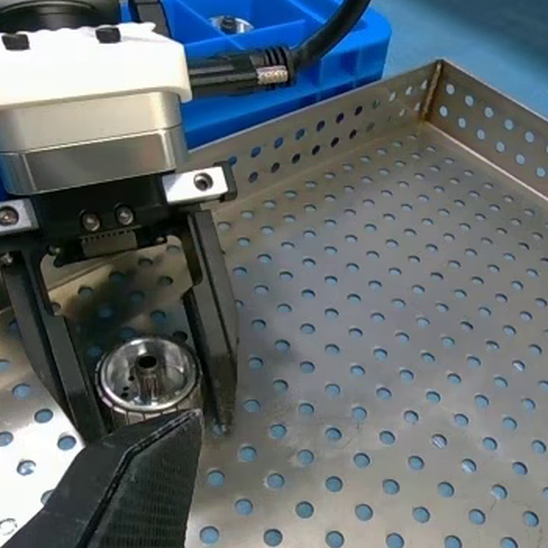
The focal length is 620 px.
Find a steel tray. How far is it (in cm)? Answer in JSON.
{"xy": [505, 394], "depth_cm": 26.2}
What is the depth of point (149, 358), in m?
0.212
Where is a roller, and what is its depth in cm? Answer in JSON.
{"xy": [147, 378], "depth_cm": 20.7}
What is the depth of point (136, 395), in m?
0.210
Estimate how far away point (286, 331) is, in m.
0.262
